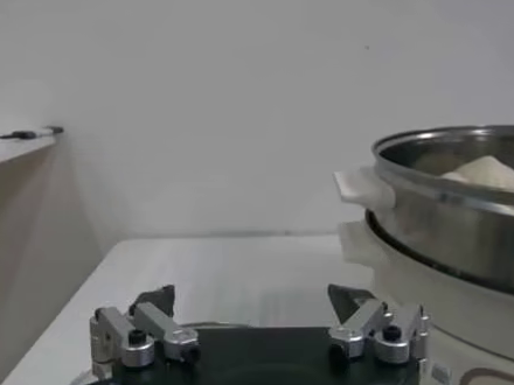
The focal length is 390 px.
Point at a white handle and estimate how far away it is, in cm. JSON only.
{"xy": [365, 191], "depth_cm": 33.8}
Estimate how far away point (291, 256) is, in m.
0.637
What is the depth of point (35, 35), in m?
0.646
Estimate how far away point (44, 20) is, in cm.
63.7
